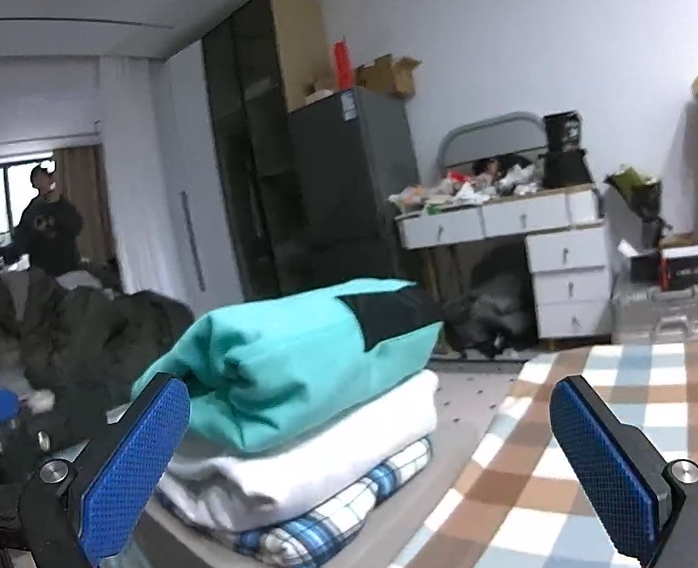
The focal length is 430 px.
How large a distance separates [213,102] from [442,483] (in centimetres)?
254.2

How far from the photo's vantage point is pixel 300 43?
2131 millimetres

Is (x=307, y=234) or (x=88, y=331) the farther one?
(x=307, y=234)

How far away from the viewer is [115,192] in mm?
2419

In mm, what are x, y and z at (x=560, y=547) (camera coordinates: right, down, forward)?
(178, 234, 292)

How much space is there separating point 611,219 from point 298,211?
152.4cm

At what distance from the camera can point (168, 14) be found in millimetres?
2118

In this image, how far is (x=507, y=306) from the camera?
1763 millimetres

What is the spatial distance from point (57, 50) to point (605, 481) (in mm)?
3119

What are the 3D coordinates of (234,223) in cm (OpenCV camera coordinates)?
(-69.4, -35.8, 252.9)

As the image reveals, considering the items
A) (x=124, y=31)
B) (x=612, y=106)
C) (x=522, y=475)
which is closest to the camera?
(x=522, y=475)

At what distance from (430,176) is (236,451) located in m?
2.029

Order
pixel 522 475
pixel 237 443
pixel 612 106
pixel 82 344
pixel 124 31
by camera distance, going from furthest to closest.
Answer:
pixel 124 31 → pixel 612 106 → pixel 82 344 → pixel 522 475 → pixel 237 443

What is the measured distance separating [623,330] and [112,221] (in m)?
2.730

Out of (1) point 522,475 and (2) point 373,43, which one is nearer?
(1) point 522,475

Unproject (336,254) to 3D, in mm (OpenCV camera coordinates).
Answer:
(-62, -143, 2081)

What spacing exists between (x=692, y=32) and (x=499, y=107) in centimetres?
106.1

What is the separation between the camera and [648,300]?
3.746ft

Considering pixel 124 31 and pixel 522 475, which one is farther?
pixel 124 31

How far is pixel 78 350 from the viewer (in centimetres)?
114.0

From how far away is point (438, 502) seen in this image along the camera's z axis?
15.87 inches

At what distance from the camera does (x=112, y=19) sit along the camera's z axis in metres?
1.944

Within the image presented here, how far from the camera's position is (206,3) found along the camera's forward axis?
2139 mm
